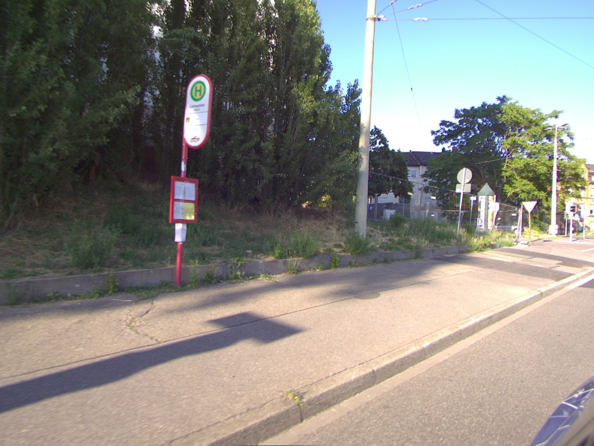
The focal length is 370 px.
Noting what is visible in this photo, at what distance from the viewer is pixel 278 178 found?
36.5 feet

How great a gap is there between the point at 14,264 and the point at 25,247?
0.78 metres

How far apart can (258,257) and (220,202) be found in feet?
11.1

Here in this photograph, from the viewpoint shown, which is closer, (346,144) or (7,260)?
(7,260)

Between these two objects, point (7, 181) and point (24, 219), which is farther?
point (24, 219)

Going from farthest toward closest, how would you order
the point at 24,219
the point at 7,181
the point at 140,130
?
the point at 140,130 > the point at 24,219 > the point at 7,181

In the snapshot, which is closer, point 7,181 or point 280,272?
point 7,181

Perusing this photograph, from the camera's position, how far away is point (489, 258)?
40.0 ft

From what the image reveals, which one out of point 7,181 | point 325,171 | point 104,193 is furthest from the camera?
point 325,171

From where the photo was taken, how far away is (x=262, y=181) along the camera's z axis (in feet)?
32.7

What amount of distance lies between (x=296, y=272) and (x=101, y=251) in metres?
3.83

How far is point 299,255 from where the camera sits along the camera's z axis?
8.29m

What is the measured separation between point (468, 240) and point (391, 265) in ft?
21.3

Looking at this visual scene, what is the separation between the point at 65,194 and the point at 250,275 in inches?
174

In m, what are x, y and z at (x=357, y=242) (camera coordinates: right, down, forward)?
(1.52, 0.47, 9.50)

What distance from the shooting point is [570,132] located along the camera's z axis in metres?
50.6

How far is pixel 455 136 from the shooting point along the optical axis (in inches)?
2346

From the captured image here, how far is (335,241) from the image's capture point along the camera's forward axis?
10473 mm

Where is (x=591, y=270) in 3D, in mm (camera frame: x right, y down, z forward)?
(8731, 1336, 11464)

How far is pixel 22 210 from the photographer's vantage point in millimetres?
6521

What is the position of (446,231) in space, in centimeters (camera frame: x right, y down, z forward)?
(572, 31, 1445)

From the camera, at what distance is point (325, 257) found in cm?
884

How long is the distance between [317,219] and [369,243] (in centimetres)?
193
